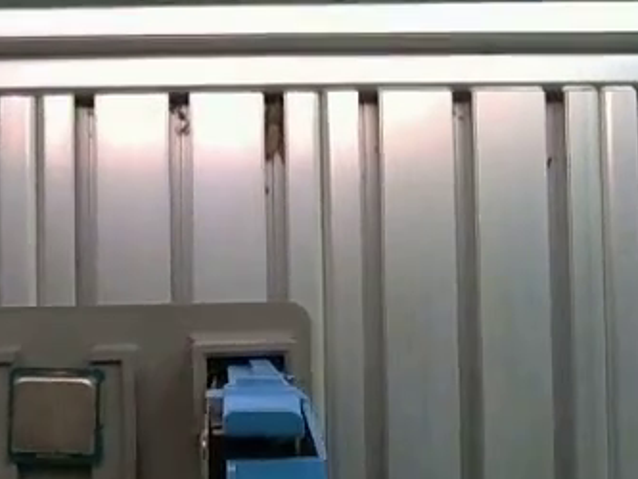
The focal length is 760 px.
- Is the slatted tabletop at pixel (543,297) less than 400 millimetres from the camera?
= yes
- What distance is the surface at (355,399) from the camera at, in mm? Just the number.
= 319
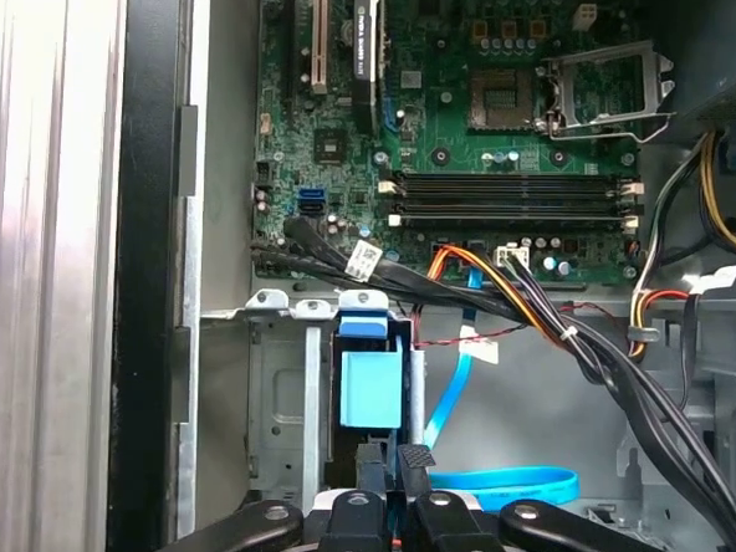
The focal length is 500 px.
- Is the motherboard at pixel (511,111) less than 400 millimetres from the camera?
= yes
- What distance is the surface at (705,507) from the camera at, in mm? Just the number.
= 201
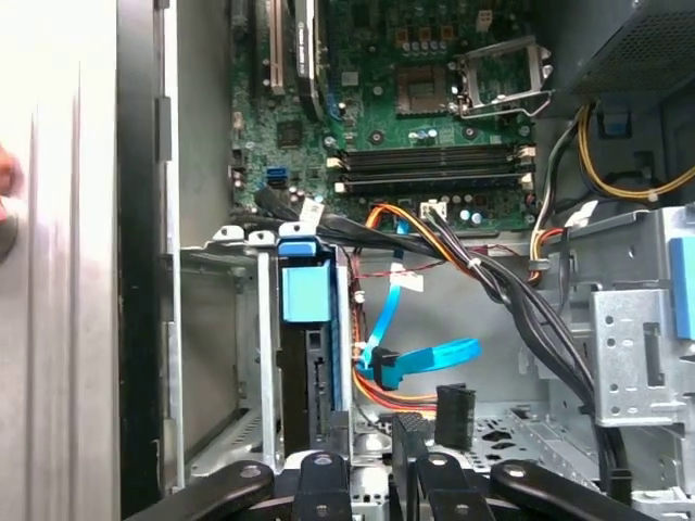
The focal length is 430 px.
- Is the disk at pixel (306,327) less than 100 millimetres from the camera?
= no
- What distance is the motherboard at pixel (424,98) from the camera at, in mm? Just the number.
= 355
